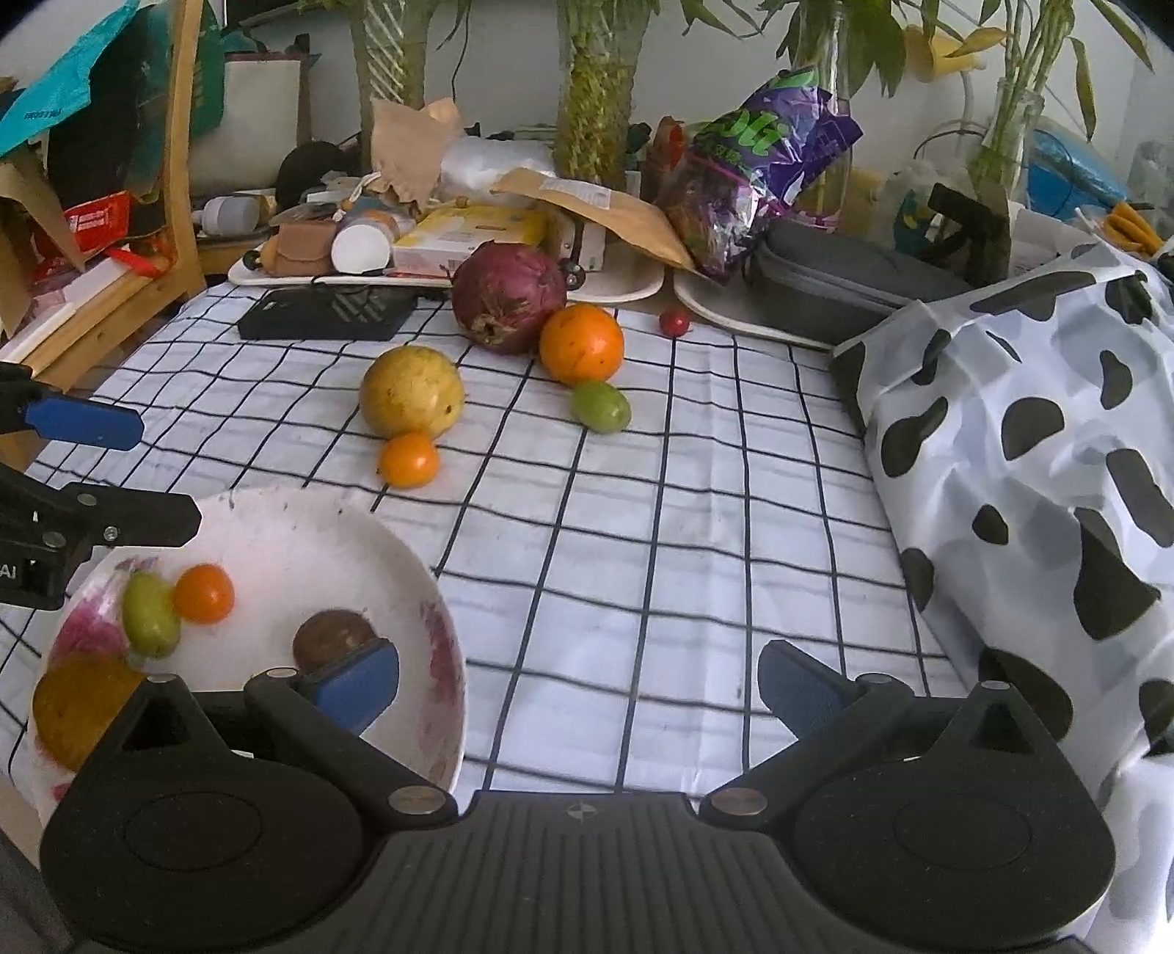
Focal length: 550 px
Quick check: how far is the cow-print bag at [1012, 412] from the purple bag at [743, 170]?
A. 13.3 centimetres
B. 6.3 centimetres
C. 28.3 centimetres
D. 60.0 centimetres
C
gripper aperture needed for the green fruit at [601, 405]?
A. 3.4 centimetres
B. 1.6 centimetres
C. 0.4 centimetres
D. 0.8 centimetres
A
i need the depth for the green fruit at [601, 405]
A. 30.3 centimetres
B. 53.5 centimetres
A
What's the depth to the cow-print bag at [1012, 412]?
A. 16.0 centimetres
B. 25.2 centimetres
B
